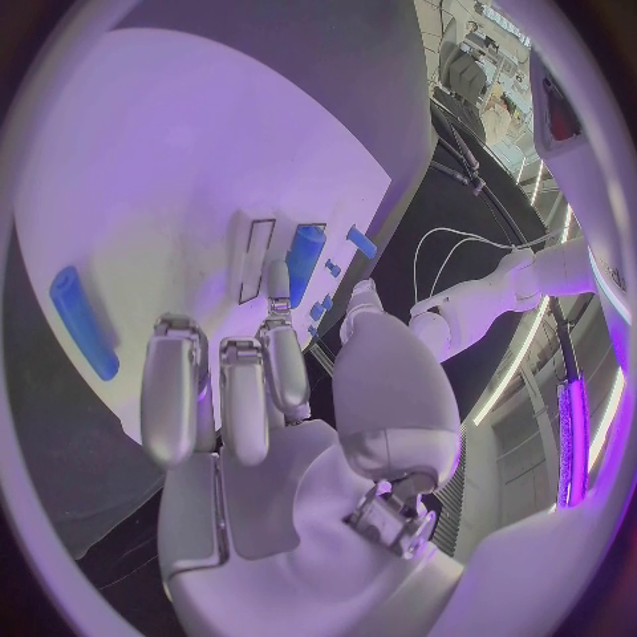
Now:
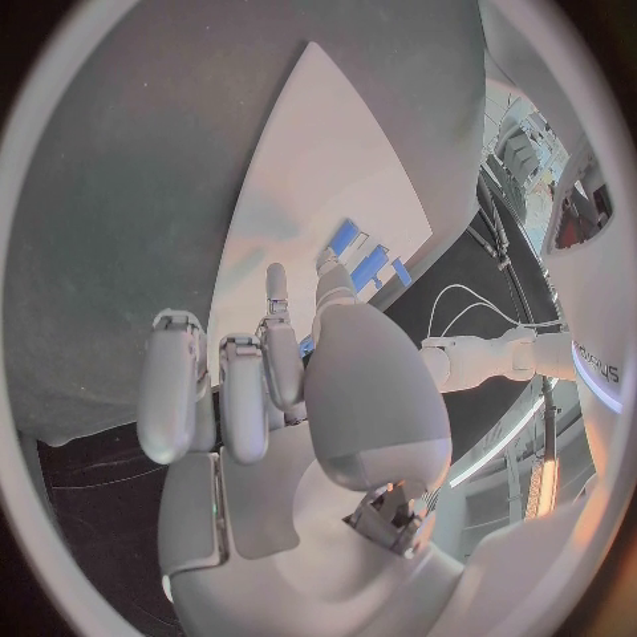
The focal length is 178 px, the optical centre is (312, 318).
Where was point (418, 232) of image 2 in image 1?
[372, 185]
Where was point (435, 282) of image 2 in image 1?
[411, 234]
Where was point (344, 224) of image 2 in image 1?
[224, 228]
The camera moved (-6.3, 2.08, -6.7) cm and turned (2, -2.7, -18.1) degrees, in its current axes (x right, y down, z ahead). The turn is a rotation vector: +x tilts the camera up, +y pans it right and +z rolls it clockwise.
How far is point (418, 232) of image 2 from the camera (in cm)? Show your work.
Match in image 1: (372, 185)
Lens distortion: too large to triangulate
Depth ≈ 28.3 cm
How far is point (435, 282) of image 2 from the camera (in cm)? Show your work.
Match in image 1: (411, 234)
Lens distortion: too large to triangulate
Depth ≈ 65.8 cm
